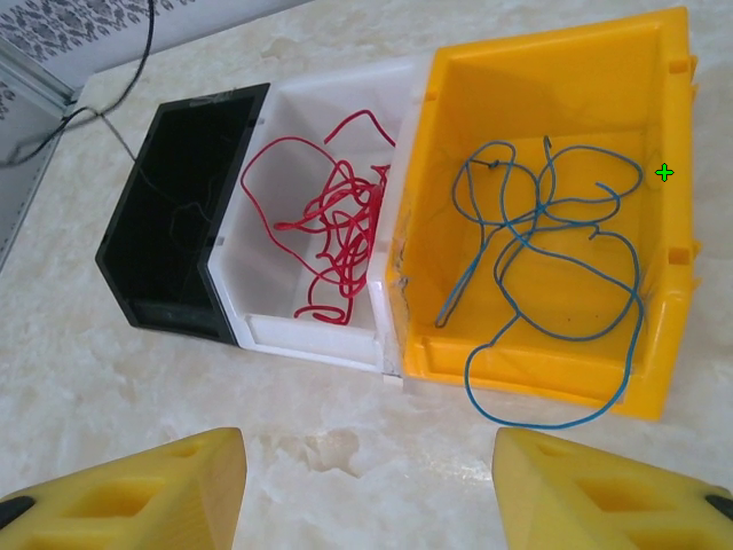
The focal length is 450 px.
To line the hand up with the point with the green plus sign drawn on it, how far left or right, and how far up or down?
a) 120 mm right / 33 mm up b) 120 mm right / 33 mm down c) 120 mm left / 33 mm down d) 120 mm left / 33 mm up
a
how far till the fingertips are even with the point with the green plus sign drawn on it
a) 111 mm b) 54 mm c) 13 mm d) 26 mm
a
